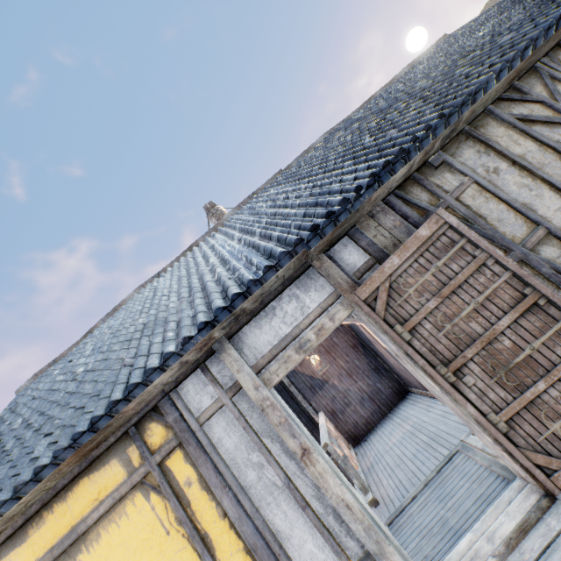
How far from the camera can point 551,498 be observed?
87.8 inches

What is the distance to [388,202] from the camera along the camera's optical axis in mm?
3182

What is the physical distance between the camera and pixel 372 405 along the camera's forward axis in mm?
7359

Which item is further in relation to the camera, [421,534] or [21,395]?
[21,395]

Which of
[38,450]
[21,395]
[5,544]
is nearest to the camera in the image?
[38,450]

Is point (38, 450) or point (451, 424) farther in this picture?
point (451, 424)

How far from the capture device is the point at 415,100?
396cm

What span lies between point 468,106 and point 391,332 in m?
2.38

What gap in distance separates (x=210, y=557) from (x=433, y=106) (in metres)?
5.03

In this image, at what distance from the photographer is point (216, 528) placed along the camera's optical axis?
2.51m

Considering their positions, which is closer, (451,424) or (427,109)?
(427,109)

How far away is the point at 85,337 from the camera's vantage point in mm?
6266

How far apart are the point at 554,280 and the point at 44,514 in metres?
5.46

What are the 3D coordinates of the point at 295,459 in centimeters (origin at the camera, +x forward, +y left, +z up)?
(259, -14, -165)

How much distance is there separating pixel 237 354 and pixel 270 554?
1.68 meters

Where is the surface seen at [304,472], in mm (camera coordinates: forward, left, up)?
(2549, -219, -1748)

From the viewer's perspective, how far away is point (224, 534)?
2488 millimetres

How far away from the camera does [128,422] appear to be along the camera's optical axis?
2828 millimetres

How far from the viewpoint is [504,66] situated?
279cm

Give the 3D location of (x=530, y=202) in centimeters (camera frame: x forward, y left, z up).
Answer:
(301, -269, 84)

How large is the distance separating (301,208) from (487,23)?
556cm

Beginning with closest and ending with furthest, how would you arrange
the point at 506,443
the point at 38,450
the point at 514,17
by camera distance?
the point at 506,443, the point at 38,450, the point at 514,17

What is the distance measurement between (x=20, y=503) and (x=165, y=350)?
1.74m
